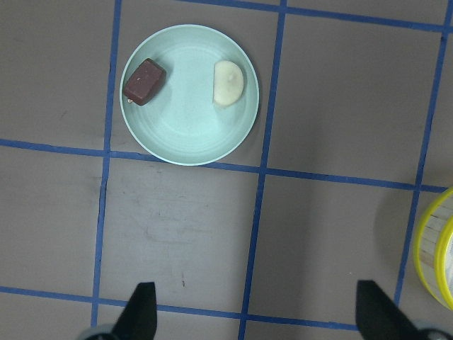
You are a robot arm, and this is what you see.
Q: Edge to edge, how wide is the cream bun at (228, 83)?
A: 4.3 cm
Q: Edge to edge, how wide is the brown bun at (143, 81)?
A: 3.9 cm
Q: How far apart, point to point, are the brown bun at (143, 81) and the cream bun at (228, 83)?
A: 11.8 cm
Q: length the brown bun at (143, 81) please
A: 6.3 cm
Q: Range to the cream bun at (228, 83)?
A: 45.5 cm
